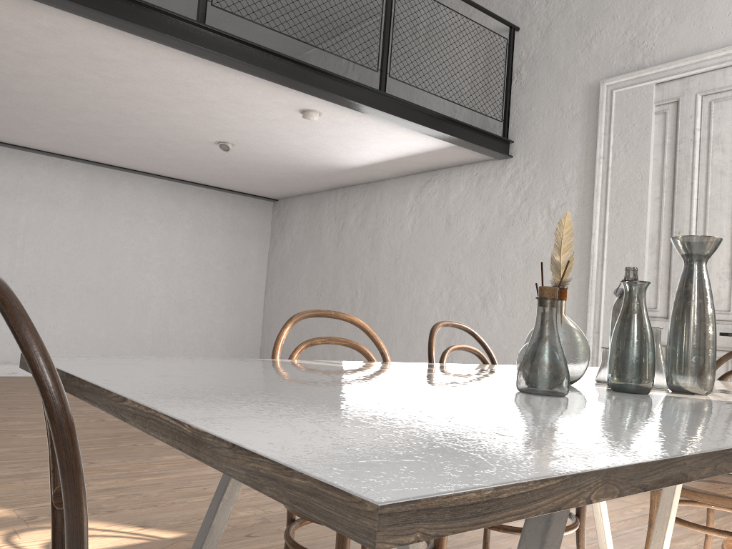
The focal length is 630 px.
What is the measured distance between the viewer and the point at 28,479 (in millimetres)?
3084

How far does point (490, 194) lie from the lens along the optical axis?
584 cm

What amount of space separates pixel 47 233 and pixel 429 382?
6.88m

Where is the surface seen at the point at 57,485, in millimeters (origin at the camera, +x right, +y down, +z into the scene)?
(-478, 318, 982)

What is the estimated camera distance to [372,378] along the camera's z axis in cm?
129

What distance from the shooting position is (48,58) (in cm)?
421

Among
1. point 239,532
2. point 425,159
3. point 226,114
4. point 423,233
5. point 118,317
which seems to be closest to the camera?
point 239,532

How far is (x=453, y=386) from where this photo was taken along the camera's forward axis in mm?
1262

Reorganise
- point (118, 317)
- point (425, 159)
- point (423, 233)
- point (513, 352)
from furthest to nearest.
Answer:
point (118, 317) > point (423, 233) > point (425, 159) > point (513, 352)

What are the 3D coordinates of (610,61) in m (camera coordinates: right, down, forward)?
(1.93, -1.73, 5.02)

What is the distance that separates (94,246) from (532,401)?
7.20 metres

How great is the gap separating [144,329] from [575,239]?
5229 mm

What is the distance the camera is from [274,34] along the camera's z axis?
810cm

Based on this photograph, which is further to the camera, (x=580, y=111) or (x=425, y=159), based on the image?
(x=425, y=159)

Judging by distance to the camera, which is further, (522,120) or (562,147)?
(522,120)

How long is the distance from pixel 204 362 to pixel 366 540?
3.36ft

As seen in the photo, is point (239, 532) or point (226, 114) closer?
point (239, 532)

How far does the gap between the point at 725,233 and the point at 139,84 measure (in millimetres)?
4216

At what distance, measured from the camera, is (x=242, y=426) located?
0.65 metres

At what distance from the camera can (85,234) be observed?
733cm

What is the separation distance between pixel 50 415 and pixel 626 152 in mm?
4893

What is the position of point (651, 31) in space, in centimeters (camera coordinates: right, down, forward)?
(215, -187, 478)

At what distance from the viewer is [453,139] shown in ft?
17.3
